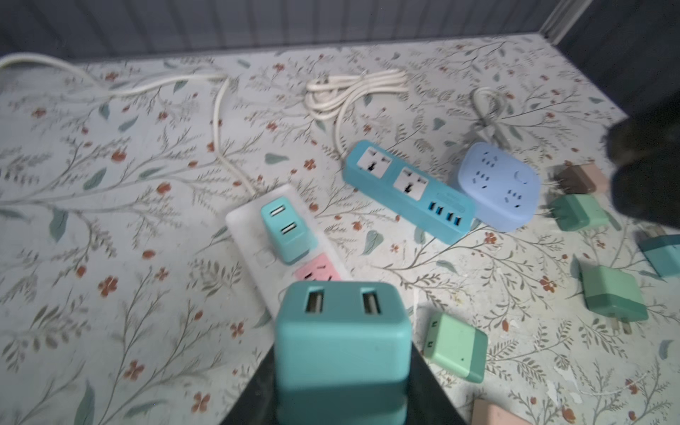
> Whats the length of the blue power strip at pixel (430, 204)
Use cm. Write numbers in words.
sixteen centimetres
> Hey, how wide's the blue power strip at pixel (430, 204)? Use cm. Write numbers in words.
six centimetres
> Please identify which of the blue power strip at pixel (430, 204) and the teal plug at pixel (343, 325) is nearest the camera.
the teal plug
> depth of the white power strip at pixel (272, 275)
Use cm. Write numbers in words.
twenty-two centimetres
